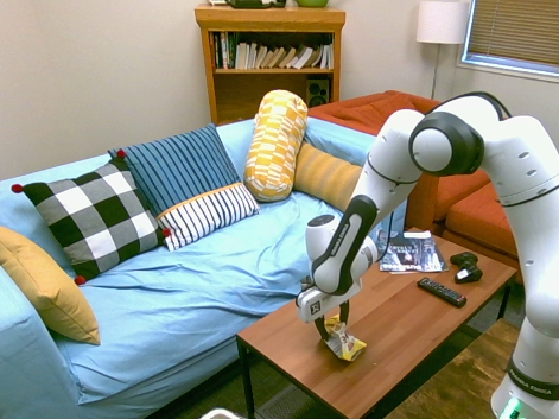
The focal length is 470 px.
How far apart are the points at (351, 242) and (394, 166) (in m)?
0.176
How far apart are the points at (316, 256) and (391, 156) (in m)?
0.341
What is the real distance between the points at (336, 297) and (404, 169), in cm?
44.7
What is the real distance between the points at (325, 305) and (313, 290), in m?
0.057
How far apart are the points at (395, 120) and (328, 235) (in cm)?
33.0
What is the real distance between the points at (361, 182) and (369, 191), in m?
0.031
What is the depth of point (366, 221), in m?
0.923
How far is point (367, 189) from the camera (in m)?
0.915
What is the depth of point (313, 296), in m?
1.164
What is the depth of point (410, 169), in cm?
87.2
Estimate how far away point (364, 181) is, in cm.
92.0
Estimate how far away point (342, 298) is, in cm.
123.7
